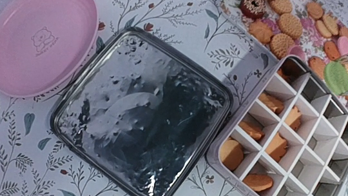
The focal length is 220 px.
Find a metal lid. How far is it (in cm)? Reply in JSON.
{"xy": [140, 118], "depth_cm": 27.3}
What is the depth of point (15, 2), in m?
0.262
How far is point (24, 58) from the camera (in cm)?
26.6
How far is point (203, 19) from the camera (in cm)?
32.1
